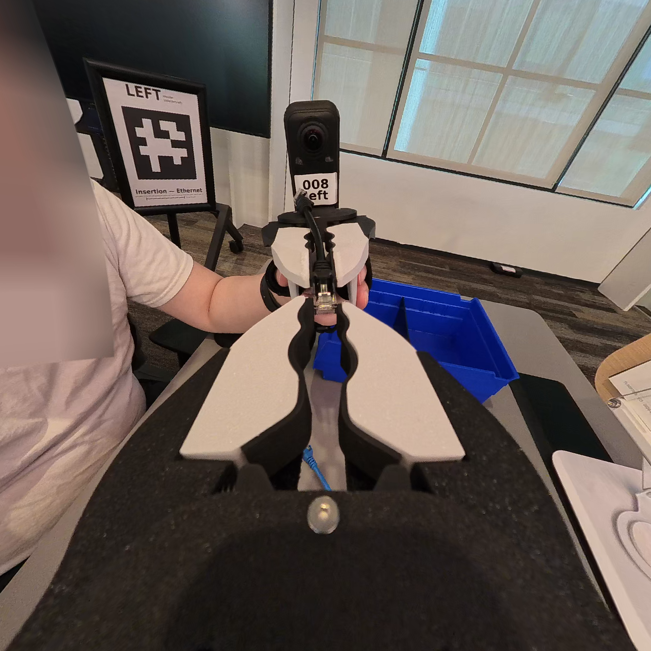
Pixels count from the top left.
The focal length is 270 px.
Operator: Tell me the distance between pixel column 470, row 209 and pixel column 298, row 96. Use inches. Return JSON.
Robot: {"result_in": 72.4}
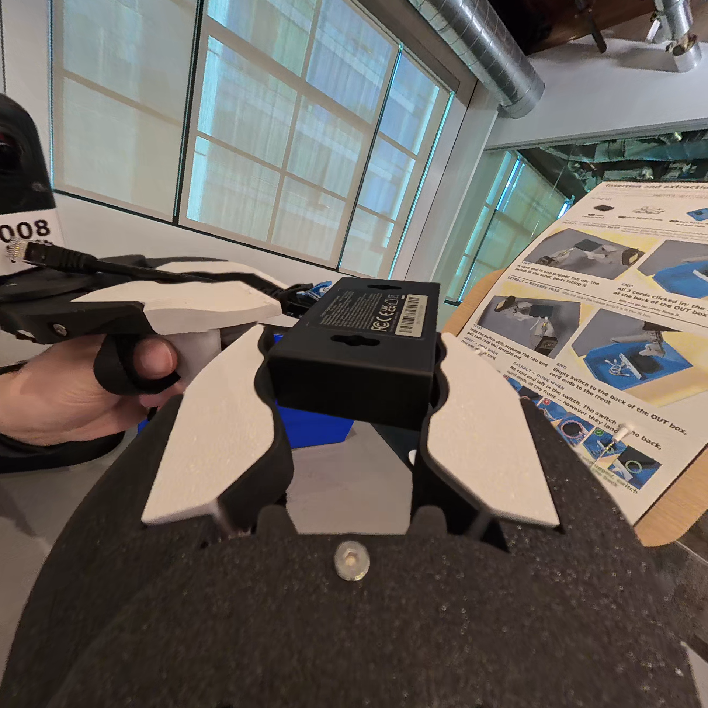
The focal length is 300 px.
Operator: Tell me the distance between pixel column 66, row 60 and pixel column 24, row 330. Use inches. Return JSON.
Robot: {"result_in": 114.7}
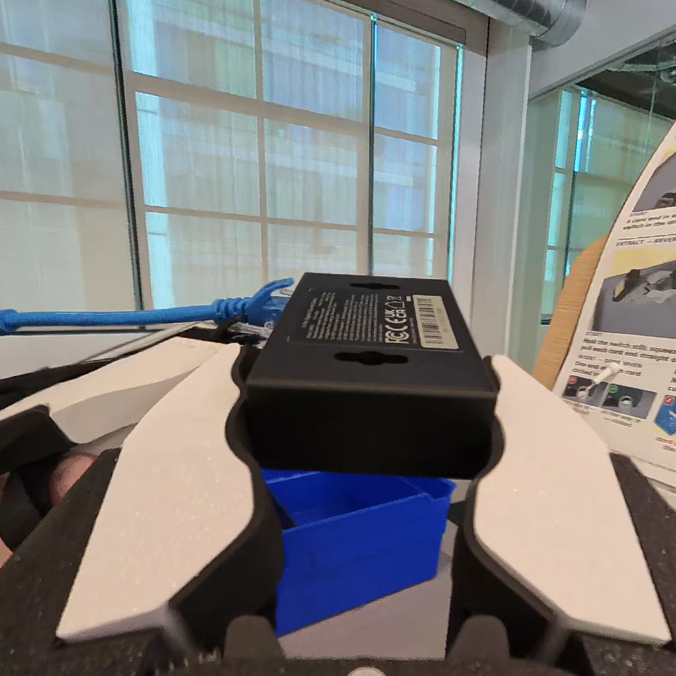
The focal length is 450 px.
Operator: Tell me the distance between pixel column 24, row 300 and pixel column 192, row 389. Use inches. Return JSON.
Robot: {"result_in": 114.7}
